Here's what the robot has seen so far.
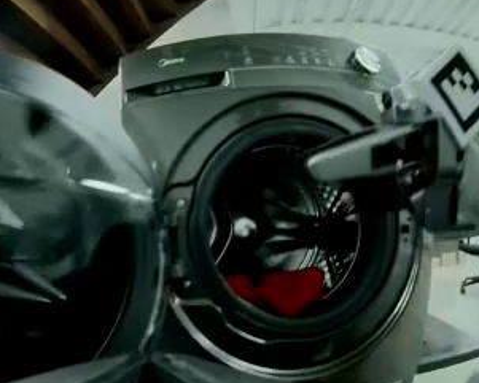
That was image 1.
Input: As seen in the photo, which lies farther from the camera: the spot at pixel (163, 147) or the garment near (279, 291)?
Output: the garment near (279, 291)
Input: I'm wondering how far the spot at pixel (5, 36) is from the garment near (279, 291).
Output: about 72.8 inches
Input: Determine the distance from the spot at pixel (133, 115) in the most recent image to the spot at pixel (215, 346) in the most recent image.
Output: about 17.1 inches
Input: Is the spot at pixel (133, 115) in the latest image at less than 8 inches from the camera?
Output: no
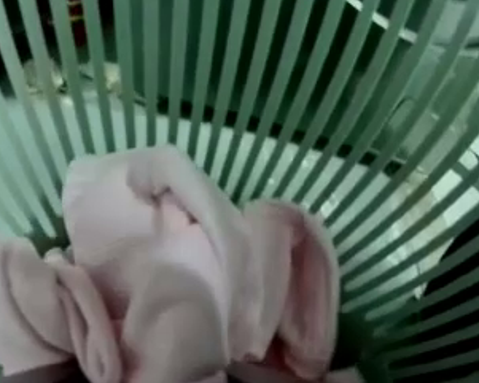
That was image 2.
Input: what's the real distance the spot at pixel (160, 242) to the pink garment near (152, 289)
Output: about 0.8 inches
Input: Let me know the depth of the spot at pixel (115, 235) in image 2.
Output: about 3.3 inches
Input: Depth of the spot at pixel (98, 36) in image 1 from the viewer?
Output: about 55.6 inches
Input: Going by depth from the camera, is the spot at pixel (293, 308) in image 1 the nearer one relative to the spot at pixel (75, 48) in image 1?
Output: yes
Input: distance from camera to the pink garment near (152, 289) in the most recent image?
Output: about 2.7 inches
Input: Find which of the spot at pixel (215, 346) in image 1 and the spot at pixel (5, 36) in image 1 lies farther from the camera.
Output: the spot at pixel (5, 36) in image 1
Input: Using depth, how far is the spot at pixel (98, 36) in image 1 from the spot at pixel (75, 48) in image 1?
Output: about 7.5 inches
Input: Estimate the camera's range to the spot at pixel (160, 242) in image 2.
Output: about 3.3 inches
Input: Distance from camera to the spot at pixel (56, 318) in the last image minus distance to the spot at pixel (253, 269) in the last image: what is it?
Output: about -2.0 inches
